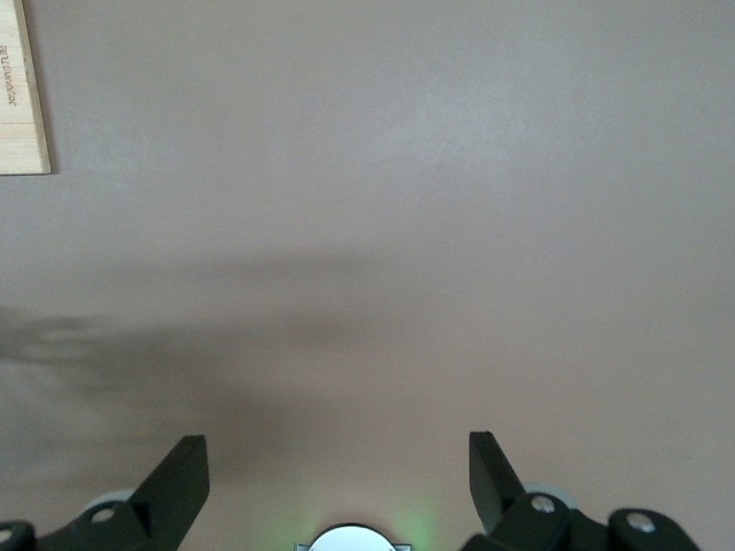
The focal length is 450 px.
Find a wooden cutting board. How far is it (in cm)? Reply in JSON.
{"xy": [24, 152], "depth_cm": 57.9}
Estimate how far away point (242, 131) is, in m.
0.582
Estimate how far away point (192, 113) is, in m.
0.579
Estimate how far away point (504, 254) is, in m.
0.603
